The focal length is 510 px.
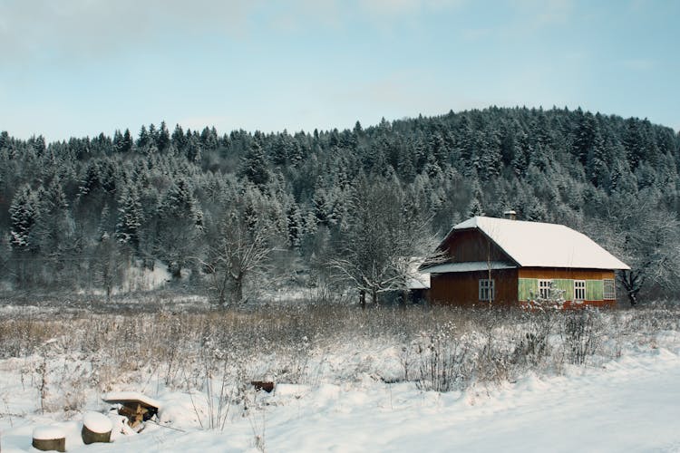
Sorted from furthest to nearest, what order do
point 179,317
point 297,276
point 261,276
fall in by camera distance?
point 297,276 > point 261,276 > point 179,317

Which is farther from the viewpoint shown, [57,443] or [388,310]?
[388,310]

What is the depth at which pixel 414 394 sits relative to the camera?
28.7 feet

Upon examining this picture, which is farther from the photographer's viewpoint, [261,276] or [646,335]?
[261,276]

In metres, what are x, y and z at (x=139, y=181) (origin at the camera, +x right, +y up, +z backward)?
(-30.18, 6.74, -77.00)

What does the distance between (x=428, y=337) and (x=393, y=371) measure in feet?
9.34

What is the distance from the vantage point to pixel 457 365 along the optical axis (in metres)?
10.5

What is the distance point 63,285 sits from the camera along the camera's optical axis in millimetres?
58281

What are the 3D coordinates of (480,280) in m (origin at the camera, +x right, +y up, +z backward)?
(8.51, -3.28, -31.14)

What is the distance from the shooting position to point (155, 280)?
62.2 metres

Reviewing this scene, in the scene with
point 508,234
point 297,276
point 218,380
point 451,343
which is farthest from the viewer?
point 297,276

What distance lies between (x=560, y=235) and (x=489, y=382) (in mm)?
28066

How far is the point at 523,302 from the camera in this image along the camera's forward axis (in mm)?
28125

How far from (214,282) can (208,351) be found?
23987 millimetres

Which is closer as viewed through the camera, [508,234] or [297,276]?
[508,234]

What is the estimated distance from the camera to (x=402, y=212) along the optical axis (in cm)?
3066

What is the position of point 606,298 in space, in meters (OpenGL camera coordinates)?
(17.41, -4.72, -33.53)

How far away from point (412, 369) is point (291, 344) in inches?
122

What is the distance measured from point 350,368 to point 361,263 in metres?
18.1

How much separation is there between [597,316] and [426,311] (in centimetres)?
690

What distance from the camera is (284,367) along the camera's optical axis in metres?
10.4

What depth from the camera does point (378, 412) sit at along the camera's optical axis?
25.4 feet

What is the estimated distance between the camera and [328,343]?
13203 millimetres
